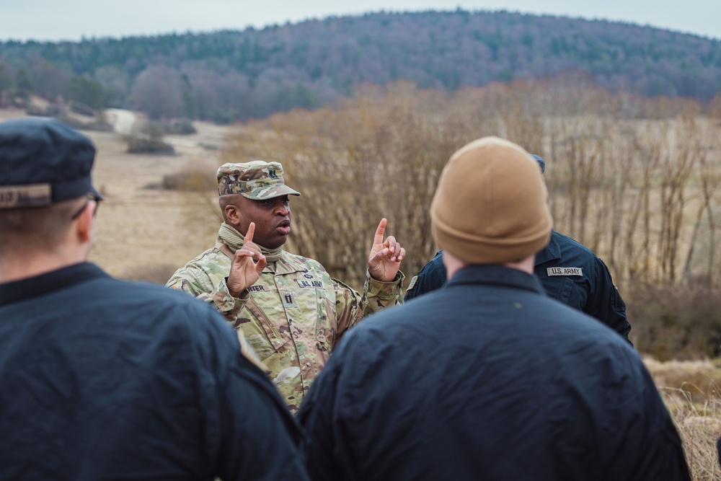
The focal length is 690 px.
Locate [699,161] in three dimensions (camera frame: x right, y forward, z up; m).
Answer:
(13.68, 27.86, 3.21)

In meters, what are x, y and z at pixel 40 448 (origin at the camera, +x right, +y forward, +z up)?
(-0.74, 1.60, -0.48)

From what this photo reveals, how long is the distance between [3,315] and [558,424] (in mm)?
1375

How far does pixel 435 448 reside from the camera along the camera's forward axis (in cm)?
171

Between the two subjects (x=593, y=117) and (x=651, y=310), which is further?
(x=593, y=117)

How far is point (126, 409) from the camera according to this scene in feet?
5.26

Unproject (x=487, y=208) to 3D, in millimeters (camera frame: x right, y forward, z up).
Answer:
(329, 1782, 82)

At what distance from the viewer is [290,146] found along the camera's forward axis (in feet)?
99.4

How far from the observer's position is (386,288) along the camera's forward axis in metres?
3.63

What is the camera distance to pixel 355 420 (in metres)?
1.79

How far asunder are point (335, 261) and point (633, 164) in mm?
13208

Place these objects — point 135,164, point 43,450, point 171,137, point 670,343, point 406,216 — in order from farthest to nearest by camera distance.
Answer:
point 171,137 > point 135,164 > point 406,216 > point 670,343 > point 43,450

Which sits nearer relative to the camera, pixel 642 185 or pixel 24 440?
pixel 24 440

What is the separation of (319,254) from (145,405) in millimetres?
28036

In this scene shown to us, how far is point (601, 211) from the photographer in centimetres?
2877

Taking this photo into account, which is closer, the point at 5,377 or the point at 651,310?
the point at 5,377

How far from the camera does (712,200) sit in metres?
27.2

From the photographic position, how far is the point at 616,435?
5.59 feet

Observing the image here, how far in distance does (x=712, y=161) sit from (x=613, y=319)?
2683 cm

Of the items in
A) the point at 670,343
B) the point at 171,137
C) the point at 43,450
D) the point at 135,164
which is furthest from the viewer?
the point at 171,137

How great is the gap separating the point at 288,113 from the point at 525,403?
32452mm

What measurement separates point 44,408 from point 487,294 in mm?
1118

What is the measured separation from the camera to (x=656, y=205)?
2947cm
